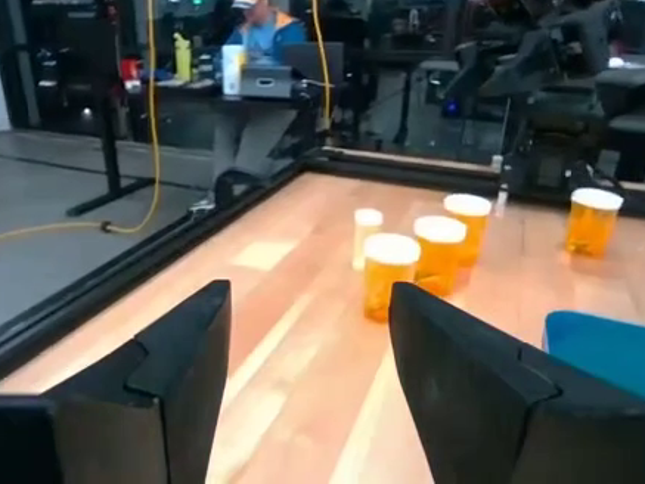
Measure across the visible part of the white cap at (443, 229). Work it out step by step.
True size ≈ 4.6 cm
Opposite edges: (414, 229), (465, 229)
Size in pixels = 465 - 414 = 51 px
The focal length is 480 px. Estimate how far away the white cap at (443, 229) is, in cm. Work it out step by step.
Distance = focal length · true size / size in pixels = 480 · 4.6 / 51 = 43.3 cm
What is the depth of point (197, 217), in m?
0.581
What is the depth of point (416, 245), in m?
0.392
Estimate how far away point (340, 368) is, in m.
0.352
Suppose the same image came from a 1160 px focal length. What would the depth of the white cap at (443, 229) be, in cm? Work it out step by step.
Distance = focal length · true size / size in pixels = 1160 · 4.6 / 51 = 104.6 cm
